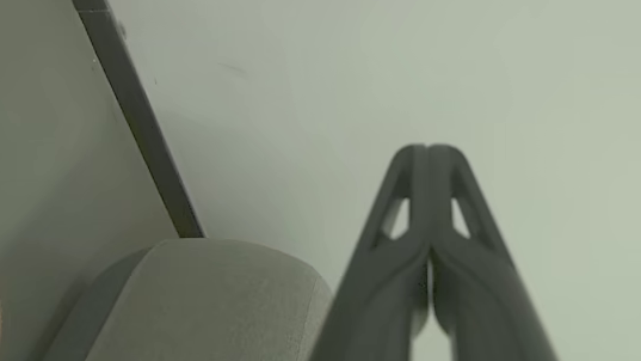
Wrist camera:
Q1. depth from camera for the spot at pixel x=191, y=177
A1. 101.9 centimeters

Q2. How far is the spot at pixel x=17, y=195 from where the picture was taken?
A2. 79.7 centimeters

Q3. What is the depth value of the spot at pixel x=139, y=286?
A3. 77.0 centimeters

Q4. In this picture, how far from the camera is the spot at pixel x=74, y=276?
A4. 91.2 centimeters

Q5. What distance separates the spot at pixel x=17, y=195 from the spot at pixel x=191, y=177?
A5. 27.4 centimeters

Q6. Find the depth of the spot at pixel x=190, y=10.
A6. 81.4 centimeters

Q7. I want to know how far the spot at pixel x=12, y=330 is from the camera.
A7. 80.3 centimeters

